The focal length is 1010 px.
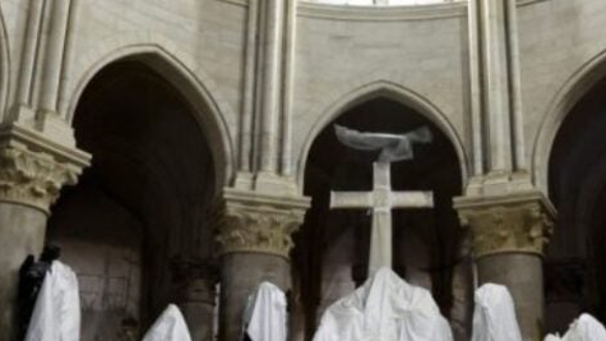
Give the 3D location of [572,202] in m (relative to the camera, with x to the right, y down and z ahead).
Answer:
(5.30, 0.63, 19.55)

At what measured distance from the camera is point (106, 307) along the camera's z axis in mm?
21116

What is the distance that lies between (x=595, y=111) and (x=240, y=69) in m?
7.14

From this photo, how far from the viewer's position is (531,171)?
50.4 ft

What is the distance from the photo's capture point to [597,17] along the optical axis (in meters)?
15.5

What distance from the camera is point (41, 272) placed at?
12.5 meters

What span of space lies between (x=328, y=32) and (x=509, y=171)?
3958 millimetres

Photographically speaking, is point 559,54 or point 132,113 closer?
point 559,54

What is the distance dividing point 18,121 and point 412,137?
5230mm

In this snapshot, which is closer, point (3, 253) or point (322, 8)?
point (3, 253)

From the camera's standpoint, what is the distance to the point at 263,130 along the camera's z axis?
15841 mm

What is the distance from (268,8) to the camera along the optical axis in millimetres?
16625

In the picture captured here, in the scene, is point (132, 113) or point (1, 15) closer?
point (1, 15)

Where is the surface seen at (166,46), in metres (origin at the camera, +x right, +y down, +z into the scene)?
(-2.13, -1.93, 15.87)

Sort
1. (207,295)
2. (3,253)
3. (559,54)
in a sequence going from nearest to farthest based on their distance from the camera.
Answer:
(3,253)
(559,54)
(207,295)

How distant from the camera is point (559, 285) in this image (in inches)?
732

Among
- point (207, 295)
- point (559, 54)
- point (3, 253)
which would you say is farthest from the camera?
point (207, 295)

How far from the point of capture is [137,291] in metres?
21.4

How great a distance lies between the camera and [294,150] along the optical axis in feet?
52.7

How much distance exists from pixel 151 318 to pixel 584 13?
10.3 meters

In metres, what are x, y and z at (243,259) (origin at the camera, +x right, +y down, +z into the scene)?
(-0.88, 1.32, 15.06)

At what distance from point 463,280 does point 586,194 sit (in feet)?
10.7

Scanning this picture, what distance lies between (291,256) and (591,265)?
6187mm
